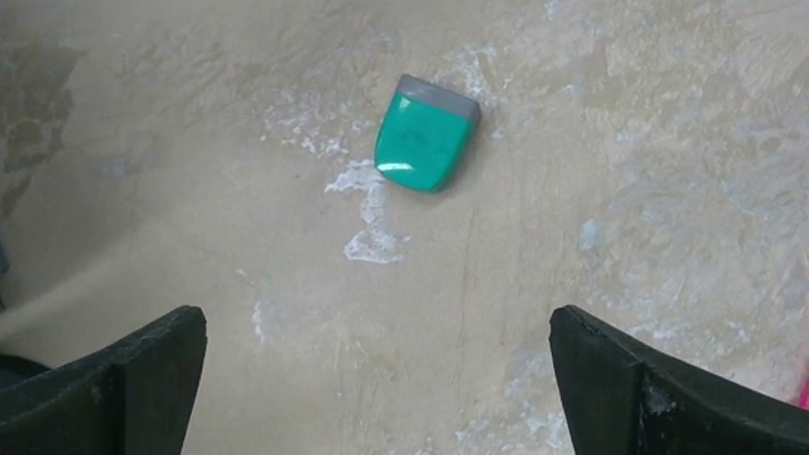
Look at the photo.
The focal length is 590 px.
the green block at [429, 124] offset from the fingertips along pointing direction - 154mm
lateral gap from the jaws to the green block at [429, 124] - right: 25mm
